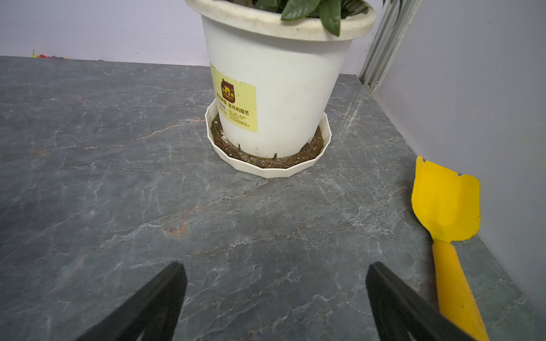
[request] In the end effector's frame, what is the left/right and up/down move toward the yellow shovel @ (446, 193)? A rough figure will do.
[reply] 20 centimetres right, 4 centimetres down.
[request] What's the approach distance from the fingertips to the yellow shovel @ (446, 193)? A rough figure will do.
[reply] 12 centimetres.
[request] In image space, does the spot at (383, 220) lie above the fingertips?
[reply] Yes.
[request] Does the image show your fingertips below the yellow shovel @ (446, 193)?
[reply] Yes.
